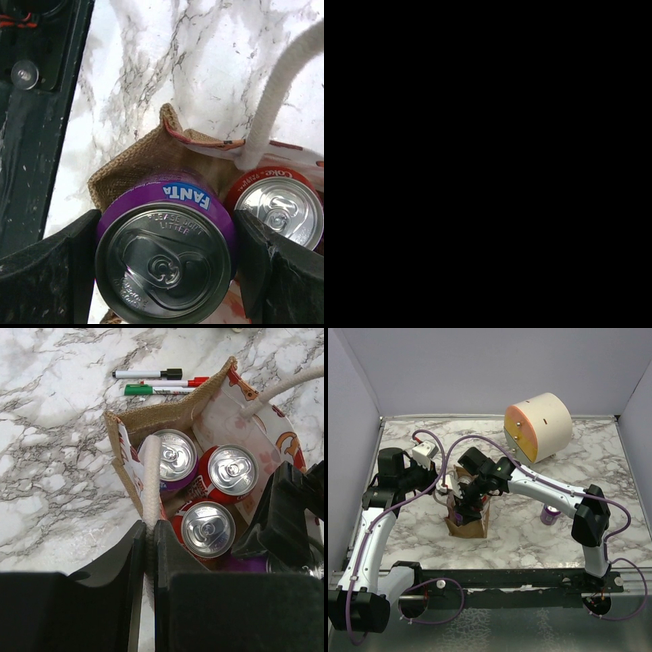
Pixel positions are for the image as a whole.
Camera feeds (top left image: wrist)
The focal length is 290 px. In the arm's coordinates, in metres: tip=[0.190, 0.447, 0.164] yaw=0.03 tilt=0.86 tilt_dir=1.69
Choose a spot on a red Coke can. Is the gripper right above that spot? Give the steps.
Red Coke can: at (276, 211)
Going straight down, the gripper lands at: (168, 214)
Error right in the picture ≈ 0.061 m
Error up in the picture ≈ -0.002 m
Picture right, in the arm's axes = (cos(yaw), sin(yaw)) = (cos(0.03), sin(0.03)) = (1.000, 0.030)
Picture up, in the arm's axes = (-sin(yaw), cos(yaw)) = (-0.030, 1.000)
Move = error right * picture right + error up * picture up = 0.061 * (1.000, 0.030) + (-0.002) * (-0.030, 1.000) = (0.061, 0.000) m
Goal = tip + move = (0.190, 0.447) + (0.061, 0.000) = (0.251, 0.447) m
Distance to move = sqrt(0.061^2 + 0.000^2) = 0.061 m
Lined up (within 0.02 m)? 0.061 >= 0.02, so no
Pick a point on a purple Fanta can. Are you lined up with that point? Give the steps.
Purple Fanta can: at (188, 201)
Going straight down, the gripper lands at: (168, 214)
Error right in the picture ≈ 0.012 m
Error up in the picture ≈ 0.011 m
Picture right, in the arm's axes = (cos(yaw), sin(yaw)) = (cos(0.03), sin(0.03)) = (1.000, 0.030)
Picture up, in the arm's axes = (-sin(yaw), cos(yaw)) = (-0.030, 1.000)
Move = error right * picture right + error up * picture up = 0.012 * (1.000, 0.030) + 0.011 * (-0.030, 1.000) = (0.012, 0.011) m
Goal = tip + move = (0.190, 0.447) + (0.012, 0.011) = (0.202, 0.458) m
Distance to move = sqrt(0.012^2 + 0.011^2) = 0.016 m
Lined up (within 0.02 m)? 0.016 < 0.02, so yes
